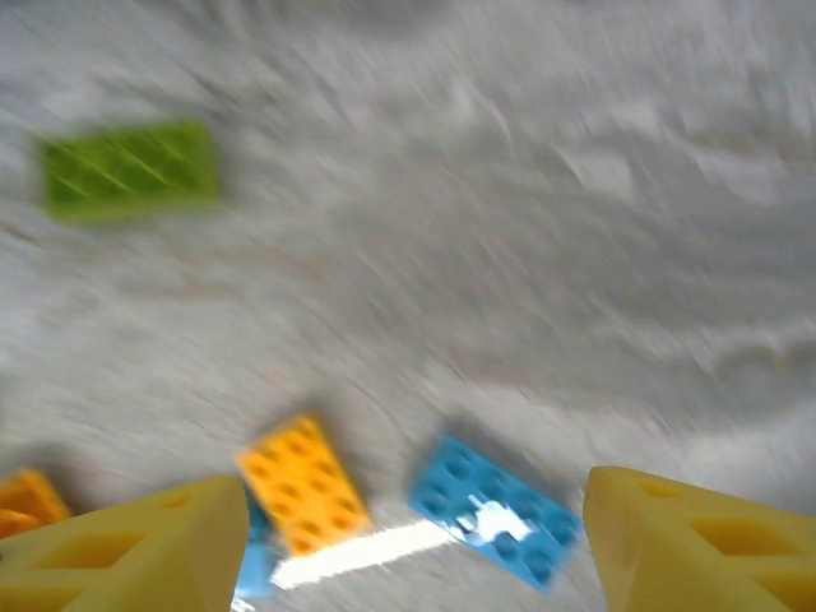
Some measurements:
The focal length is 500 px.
<question>Keeping the blue brick @ (497, 506) visible while masking the orange brick @ (304, 485), from which side of the image should a card slide in: right or left?</question>
<answer>Left</answer>
<question>Is this statement true or false: the orange brick @ (304, 485) is not to the right of the blue brick @ (497, 506)?</question>
<answer>True</answer>
